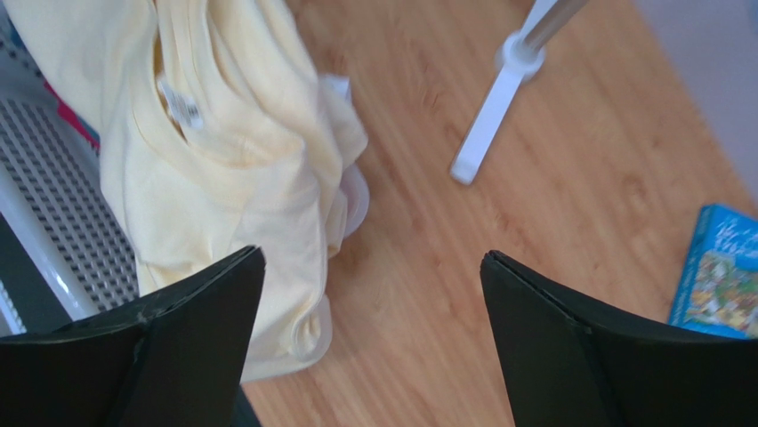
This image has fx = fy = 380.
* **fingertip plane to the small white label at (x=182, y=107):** 124 mm
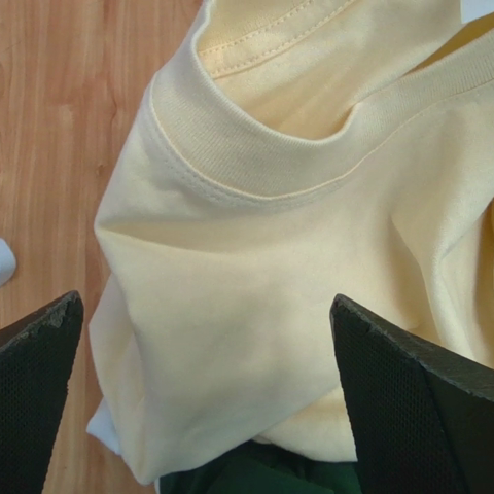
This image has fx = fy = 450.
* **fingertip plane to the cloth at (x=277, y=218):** 30 mm
